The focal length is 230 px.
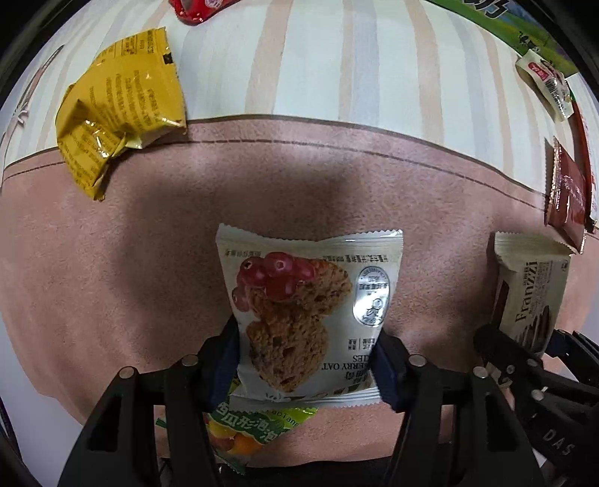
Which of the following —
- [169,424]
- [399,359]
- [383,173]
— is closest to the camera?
[169,424]

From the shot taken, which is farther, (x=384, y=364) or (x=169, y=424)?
(x=384, y=364)

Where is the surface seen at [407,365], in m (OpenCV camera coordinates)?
(0.036, 0.037, 0.065)

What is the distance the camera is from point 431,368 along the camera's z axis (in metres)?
0.060

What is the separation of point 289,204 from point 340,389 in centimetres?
8.6

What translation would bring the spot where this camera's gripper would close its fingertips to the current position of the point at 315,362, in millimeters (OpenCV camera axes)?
(6, 7, -48)

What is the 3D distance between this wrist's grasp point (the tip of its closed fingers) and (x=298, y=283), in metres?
0.055

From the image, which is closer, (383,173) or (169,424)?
(169,424)

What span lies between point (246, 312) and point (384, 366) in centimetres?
5.5

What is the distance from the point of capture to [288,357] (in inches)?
3.24

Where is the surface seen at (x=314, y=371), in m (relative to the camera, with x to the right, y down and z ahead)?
(0.005, 0.047, 0.083)

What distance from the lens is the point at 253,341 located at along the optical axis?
8.3 centimetres

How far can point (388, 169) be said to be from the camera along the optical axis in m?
0.101

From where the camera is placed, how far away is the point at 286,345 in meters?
0.082

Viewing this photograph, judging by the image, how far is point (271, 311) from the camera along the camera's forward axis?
0.082 meters

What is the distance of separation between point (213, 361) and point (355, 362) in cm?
5.4

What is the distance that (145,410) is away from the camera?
0.046 meters

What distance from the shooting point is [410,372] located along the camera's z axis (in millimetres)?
62

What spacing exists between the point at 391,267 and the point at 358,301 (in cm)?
1.8

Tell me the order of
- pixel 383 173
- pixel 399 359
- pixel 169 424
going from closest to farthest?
pixel 169 424 < pixel 399 359 < pixel 383 173

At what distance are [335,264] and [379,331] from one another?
0.032 meters

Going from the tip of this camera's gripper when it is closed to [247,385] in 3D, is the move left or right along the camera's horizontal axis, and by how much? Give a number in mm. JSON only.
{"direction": "left", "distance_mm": 23}

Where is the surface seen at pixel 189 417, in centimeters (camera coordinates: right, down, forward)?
(-2.8, 4.1, 4.2)

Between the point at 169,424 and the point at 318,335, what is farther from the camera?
the point at 318,335

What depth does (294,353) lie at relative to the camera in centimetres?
8.2

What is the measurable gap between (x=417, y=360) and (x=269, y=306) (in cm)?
5.7
